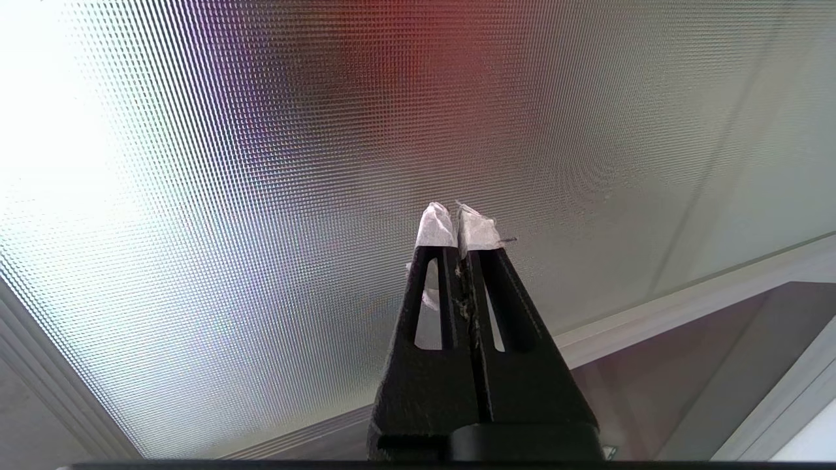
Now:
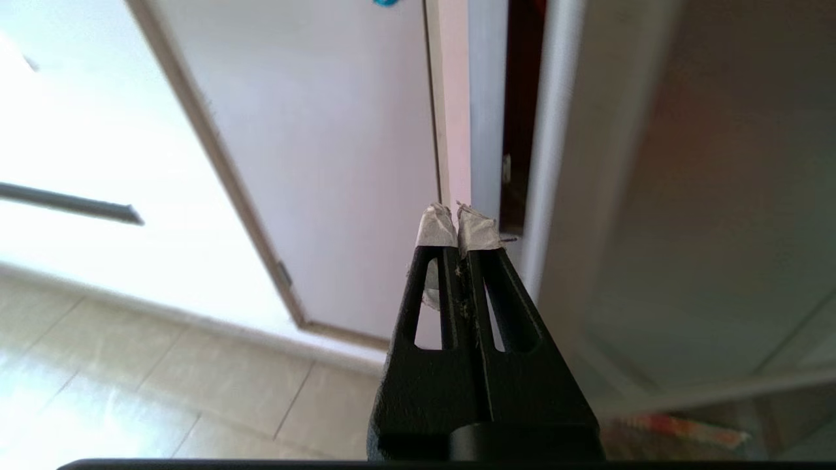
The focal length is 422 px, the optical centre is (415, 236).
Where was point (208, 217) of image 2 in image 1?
out of view
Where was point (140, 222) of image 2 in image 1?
out of view
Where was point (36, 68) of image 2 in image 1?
out of view
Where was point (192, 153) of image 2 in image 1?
out of view
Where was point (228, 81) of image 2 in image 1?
out of view
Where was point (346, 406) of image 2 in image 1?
out of view
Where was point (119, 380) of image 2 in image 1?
out of view
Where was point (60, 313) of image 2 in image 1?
out of view
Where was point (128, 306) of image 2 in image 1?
out of view
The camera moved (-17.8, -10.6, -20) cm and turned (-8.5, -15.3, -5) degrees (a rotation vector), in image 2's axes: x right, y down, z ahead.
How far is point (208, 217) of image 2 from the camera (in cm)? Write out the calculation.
In image 1: out of view, so can't triangulate
Estimated depth ≈ 113.3 cm
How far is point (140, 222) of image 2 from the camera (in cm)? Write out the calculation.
In image 1: out of view, so can't triangulate
Estimated depth ≈ 134.4 cm
